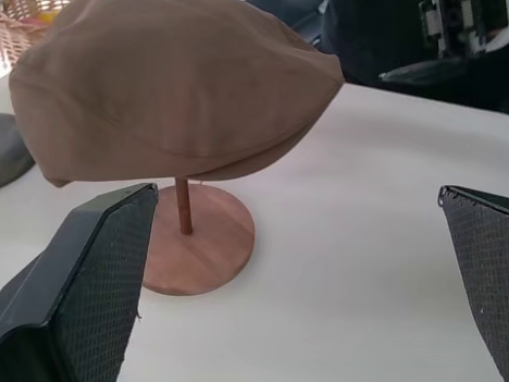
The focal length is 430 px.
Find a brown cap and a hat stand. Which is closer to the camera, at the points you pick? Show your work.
Brown cap: pixel (166, 77), depth ≈ 26.6 cm
Hat stand: pixel (202, 232), depth ≈ 43.6 cm
Depths: 26.6 < 43.6
Closer to the camera: brown cap
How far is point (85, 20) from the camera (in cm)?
27.5
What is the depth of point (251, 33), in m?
0.29
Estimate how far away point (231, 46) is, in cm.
27.8
